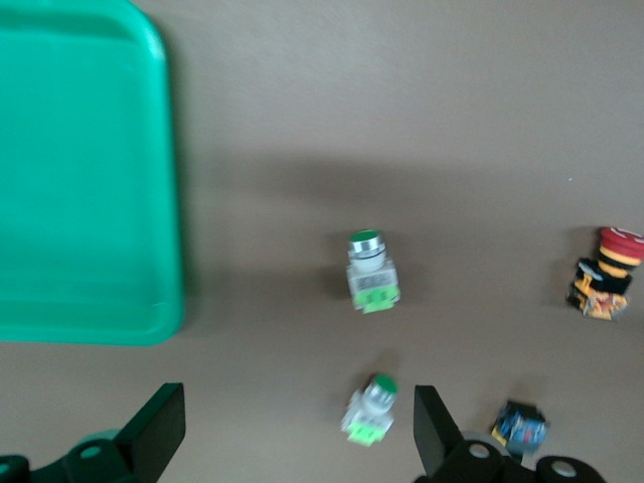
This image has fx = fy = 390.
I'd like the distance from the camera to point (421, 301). 0.356 m
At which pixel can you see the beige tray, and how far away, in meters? not found
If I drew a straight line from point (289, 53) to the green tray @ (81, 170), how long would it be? 0.192 m
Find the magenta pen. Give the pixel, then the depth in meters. magenta pen not visible
